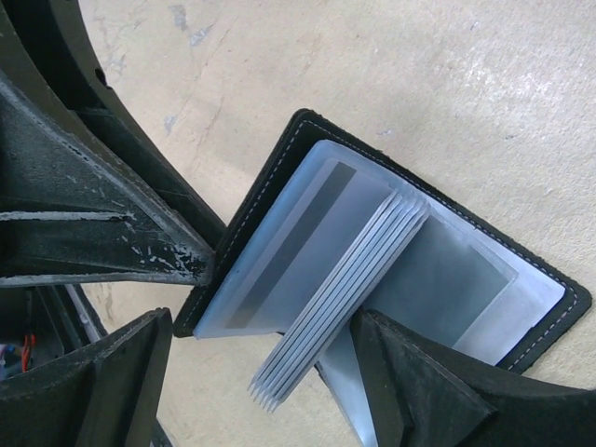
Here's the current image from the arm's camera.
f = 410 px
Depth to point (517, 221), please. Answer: 6.4 inches.
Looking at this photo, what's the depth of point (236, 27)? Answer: 11.3 inches.
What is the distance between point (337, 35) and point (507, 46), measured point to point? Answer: 3.6 inches.
